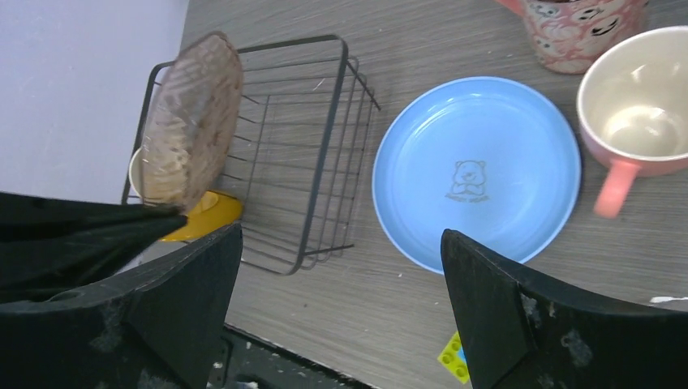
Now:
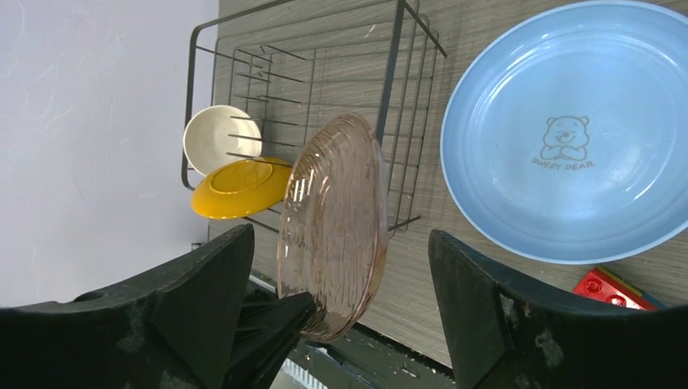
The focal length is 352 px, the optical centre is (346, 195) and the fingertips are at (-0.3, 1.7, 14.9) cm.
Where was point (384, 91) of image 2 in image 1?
[325, 133]
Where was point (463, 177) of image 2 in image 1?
[391, 207]
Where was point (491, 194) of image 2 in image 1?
[413, 222]
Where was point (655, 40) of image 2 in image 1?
[527, 110]
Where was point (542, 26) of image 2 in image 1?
[452, 91]
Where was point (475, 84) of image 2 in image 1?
[402, 130]
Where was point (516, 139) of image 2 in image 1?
[433, 177]
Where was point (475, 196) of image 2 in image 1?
[401, 224]
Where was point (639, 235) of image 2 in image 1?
[519, 251]
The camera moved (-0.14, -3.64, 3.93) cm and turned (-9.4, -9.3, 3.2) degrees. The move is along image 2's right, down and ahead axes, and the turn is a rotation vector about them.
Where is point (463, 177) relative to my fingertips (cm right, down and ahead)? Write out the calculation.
In image 1: (391, 207)
Lens distortion: small
With the camera's turn undone = (391, 207) rotated by (9.4, 9.3, -3.2) degrees = (451, 144)
Parallax in y = 144 - 177 = -33 px
Pixels from centre = 144 - 195 = -51 px
Depth = (focal length * move down - pixels from centre * move ahead) / parallax = (352 * (-3.64) - (-51) * 3.93) / (-33) = (-1281.28 - (-200.43)) / (-33) = -1080.85 / (-33) = 32.8 cm
Right of the camera = (x - centre x) * depth / focal length = (463 - 346) * 32.8 / 352 = 10.9 cm
Down from the camera = (y - centre y) * depth / focal length = (177 - 195) * 32.8 / 352 = -1.7 cm
Offset = (right, down, depth) - fingertips = (10.9, -1.7, 32.8) - (-0.3, 1.7, 14.9) = (11.2, -3.4, 17.9) cm
If I closed now, would that point be between the fingertips? no
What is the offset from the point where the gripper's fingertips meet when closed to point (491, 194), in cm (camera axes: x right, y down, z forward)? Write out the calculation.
In image 1: (413, 222)
Lens distortion: small
With the camera's turn undone = (413, 222) rotated by (9.4, 9.3, -3.2) degrees = (475, 158)
Parallax in y = 158 - 194 = -36 px
Pixels from centre = 158 - 195 = -37 px
Depth = (focal length * move down - pixels from centre * move ahead) / parallax = (352 * (-3.64) - (-37) * 3.93) / (-36) = (-1281.28 - (-145.41)) / (-36) = -1135.87 / (-36) = 31.6 cm
Right of the camera = (x - centre x) * depth / focal length = (491 - 346) * 31.6 / 352 = 13.0 cm
Down from the camera = (y - centre y) * depth / focal length = (194 - 195) * 31.6 / 352 = -0.1 cm
Offset = (right, down, depth) - fingertips = (13.0, -0.1, 31.6) - (-0.3, 1.7, 14.9) = (13.3, -1.8, 16.7) cm
If I closed now, would that point be between the fingertips? no
